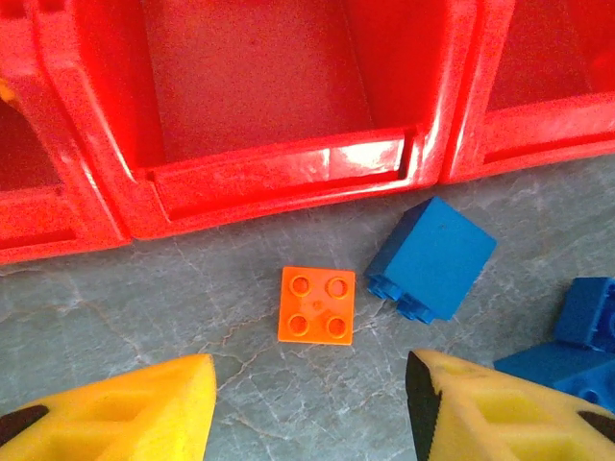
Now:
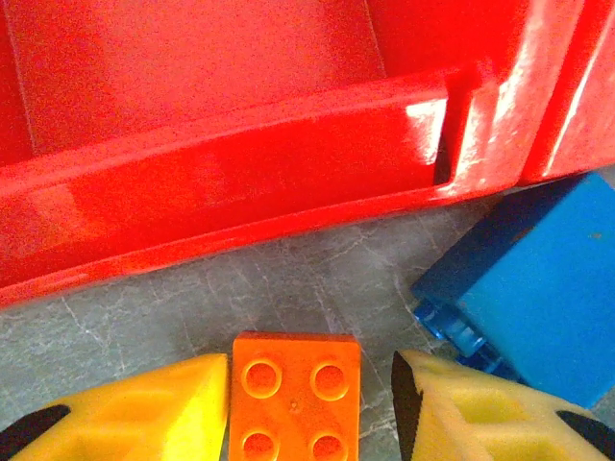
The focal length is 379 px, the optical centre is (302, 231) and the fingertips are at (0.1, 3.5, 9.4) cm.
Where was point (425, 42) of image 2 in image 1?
[394, 110]
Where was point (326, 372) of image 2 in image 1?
[336, 283]
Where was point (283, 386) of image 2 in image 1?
[312, 290]
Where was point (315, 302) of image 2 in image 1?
[328, 251]
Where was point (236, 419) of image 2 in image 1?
[286, 309]
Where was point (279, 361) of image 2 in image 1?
[310, 277]
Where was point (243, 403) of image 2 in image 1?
[290, 299]
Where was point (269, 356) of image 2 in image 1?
[305, 274]
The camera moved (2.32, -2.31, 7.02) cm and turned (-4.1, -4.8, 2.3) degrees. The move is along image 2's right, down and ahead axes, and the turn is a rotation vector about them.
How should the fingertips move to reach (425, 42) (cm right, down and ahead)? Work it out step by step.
Same point in image 1: (394, 110)
Lens distortion: small
With the camera's turn undone = (394, 110) rotated by (4.1, 4.8, -2.3) degrees = (426, 71)
Parallax in y = 71 − 42 = 29 px
Pixels from centre = 71 − 231 = -160 px
Depth = (focal length × move down − pixels from centre × move ahead) ÷ parallax = (379 × (-2.31) − (-160) × 7.02) ÷ 29 = (-875.49 − (-1123.2)) ÷ 29 = 247.71 ÷ 29 = 8.5 cm
Right of the camera = (x − centre x) × depth ÷ focal length = (425 − 302) × 8.5 ÷ 379 = 2.8 cm
Down from the camera = (y − centre y) × depth ÷ focal length = (42 − 231) × 8.5 ÷ 379 = -4.2 cm
From the fingertips = (right, down, depth) − fingertips = (2.8, -4.2, 8.5) − (0.1, 3.5, 9.4) = (2.7, -7.7, -0.9) cm
Would the fingertips close on that exact spot? no
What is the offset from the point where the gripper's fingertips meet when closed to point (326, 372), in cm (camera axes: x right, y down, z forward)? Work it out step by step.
Same point in image 1: (336, 283)
Lens distortion: small
With the camera's turn undone = (336, 283) rotated by (4.1, 4.8, -2.3) degrees = (370, 254)
Parallax in y = 254 − 372 = -118 px
Pixels from centre = 254 − 231 = 23 px
Depth = (focal length × move down − pixels from centre × move ahead) ÷ parallax = (379 × (-2.31) − 23 × 7.02) ÷ (-118) = (-875.49 − 161.46) ÷ (-118) = -1036.95 ÷ (-118) = 8.8 cm
Right of the camera = (x − centre x) × depth ÷ focal length = (326 − 302) × 8.8 ÷ 379 = 0.6 cm
Down from the camera = (y − centre y) × depth ÷ focal length = (372 − 231) × 8.8 ÷ 379 = 3.3 cm
From the fingertips = (right, down, depth) − fingertips = (0.6, 3.3, 8.8) − (0.1, 3.5, 9.4) = (0.5, -0.2, -0.6) cm
Would the fingertips close on that exact spot? yes
